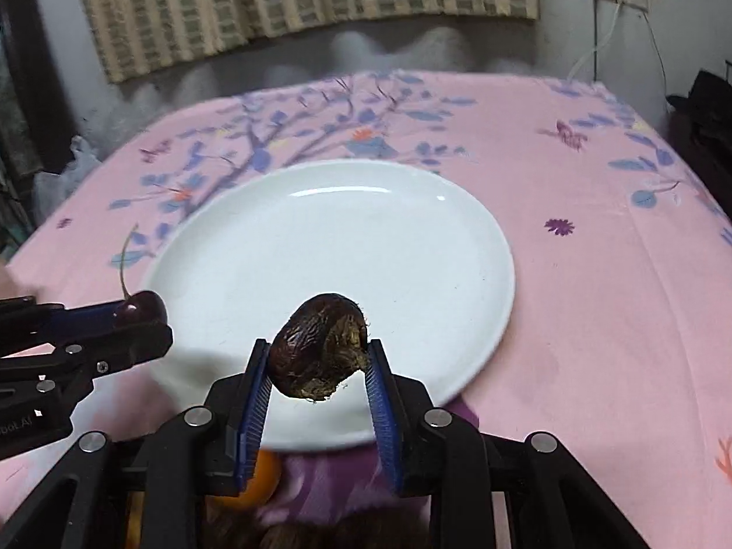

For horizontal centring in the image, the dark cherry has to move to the right.
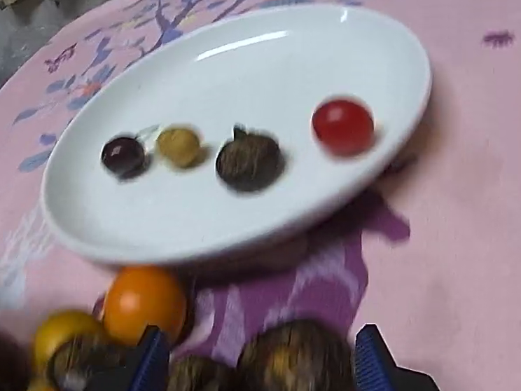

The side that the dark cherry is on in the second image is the left.
